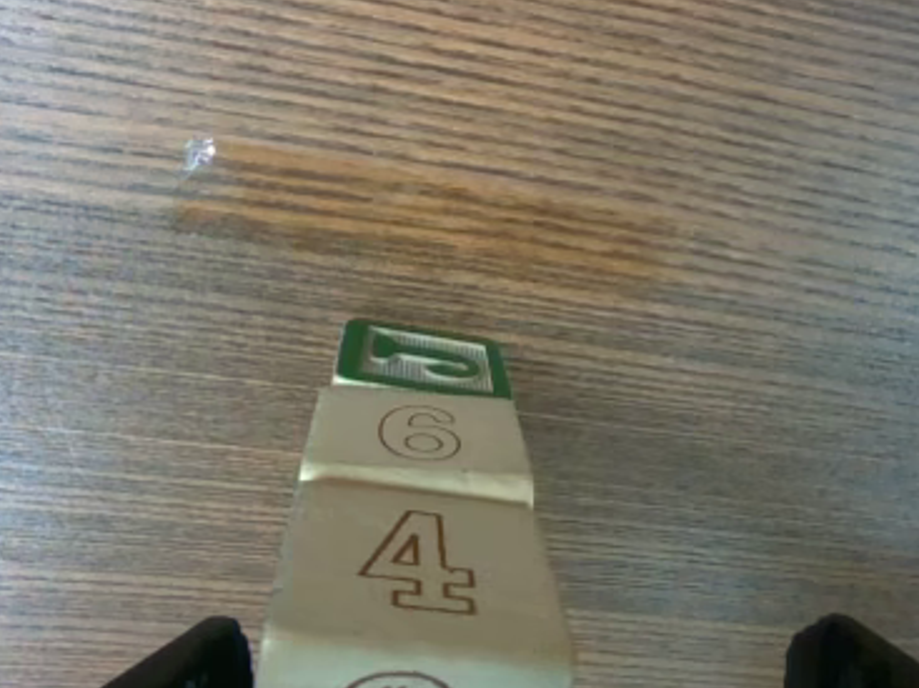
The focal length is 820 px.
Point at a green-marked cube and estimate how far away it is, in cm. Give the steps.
Location: (396, 356)
Edges: (341, 349), (505, 368)
Apparent size = √((505 - 341)² + (368 - 349)²) = 165 px
Actual size ≈ 3.0 cm
Depth = focal length × actual size / apparent size = 820 × 3.0 / 165 = 14.9 cm
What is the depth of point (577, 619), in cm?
19.0
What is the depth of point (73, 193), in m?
0.142
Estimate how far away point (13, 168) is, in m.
0.139
